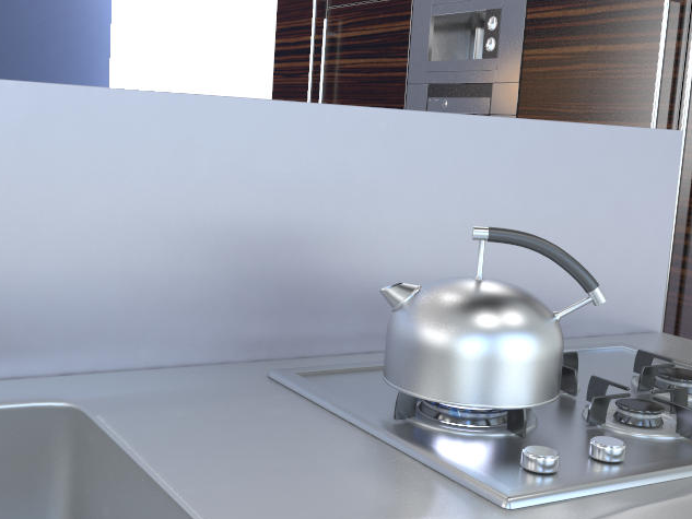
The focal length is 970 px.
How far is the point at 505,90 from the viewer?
4017 millimetres

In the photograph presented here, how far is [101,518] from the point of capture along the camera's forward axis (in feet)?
3.65

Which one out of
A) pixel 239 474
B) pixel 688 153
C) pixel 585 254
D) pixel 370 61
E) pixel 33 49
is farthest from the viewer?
pixel 33 49

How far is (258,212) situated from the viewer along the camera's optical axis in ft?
4.69

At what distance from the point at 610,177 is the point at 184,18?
5814mm

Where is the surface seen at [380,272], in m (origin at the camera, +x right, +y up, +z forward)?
(0.06, -0.02, 1.56)

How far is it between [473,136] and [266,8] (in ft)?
15.2

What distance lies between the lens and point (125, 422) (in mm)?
1128

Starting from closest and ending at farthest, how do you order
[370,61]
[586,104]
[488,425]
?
[488,425] < [586,104] < [370,61]

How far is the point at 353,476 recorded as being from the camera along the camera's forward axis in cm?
100

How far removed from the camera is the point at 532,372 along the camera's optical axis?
44.7 inches

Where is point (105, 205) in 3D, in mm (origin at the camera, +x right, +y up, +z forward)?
(-327, 73, 1306)

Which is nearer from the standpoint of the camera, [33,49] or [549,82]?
[549,82]

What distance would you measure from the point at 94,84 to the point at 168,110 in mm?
6635

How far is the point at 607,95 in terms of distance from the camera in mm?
3550

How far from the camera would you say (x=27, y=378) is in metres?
1.28

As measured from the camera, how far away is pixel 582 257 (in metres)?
1.79

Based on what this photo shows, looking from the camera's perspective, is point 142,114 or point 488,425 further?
point 142,114

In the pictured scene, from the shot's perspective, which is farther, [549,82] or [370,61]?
[370,61]

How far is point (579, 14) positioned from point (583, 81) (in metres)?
0.25

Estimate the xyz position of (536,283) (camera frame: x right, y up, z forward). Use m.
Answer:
(0.34, -0.04, 1.74)

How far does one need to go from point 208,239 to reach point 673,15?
2.43 m

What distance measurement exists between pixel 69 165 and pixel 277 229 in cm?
33
